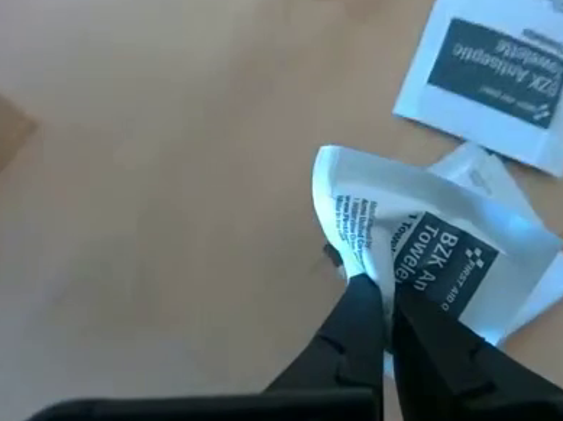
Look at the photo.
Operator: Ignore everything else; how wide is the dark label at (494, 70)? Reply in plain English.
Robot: About 0.021 meters, judging by the image.
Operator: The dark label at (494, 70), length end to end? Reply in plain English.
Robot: I'd say 0.037 meters.
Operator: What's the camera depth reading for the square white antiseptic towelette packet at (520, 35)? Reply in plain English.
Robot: 0.134 meters from the camera.
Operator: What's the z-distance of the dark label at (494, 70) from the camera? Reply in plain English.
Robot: Roughly 0.135 meters from the viewpoint.
